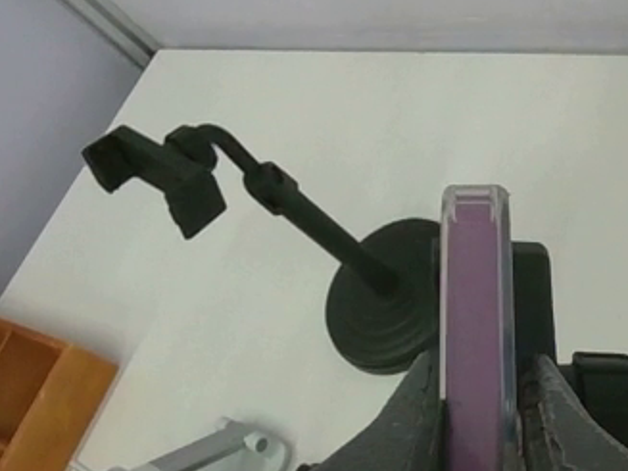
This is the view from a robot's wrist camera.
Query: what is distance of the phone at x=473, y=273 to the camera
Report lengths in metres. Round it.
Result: 0.12 m.
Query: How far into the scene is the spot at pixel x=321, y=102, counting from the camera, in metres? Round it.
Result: 0.74 m.
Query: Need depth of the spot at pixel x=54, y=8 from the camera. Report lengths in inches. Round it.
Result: 37 in.
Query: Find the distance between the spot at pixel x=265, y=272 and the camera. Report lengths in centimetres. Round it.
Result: 67 cm.
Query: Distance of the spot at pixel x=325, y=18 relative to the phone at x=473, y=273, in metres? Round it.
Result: 0.66 m.
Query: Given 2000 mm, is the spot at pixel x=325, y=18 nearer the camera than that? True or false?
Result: True.
